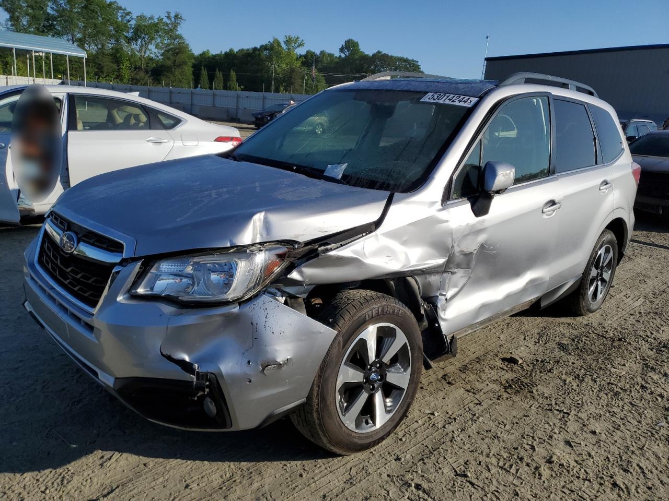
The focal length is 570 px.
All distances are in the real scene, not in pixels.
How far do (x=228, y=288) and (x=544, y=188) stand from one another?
2.36m

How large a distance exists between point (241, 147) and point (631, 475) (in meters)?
3.01

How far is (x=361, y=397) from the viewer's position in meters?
2.75

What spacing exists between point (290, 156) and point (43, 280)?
1566mm

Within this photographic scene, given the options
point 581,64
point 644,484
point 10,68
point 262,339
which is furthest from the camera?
point 10,68

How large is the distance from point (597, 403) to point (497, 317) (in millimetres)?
764

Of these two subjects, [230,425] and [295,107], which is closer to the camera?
[230,425]

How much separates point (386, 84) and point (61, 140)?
4.05 meters

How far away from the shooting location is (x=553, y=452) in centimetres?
292

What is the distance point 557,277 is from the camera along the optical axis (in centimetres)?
405

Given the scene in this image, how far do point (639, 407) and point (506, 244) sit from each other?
1.28m

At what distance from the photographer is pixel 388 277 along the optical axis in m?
2.78

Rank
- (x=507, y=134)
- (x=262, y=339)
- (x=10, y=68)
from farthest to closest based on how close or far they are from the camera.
(x=10, y=68) → (x=507, y=134) → (x=262, y=339)

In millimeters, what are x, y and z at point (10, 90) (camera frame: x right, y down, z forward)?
(-3549, -1759, 6215)

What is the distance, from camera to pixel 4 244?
19.1 ft

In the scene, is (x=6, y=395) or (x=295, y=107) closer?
(x=6, y=395)

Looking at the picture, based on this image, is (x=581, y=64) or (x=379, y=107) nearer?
(x=379, y=107)

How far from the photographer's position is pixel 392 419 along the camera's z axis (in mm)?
2900

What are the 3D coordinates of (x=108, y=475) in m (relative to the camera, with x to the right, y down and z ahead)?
(-1.01, 1.01, 2.55)

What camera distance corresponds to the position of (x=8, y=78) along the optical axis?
36000 millimetres

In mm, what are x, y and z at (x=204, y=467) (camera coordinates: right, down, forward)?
(-607, 1014, 2652)

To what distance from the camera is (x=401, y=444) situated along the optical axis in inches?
115

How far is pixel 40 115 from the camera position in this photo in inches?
242
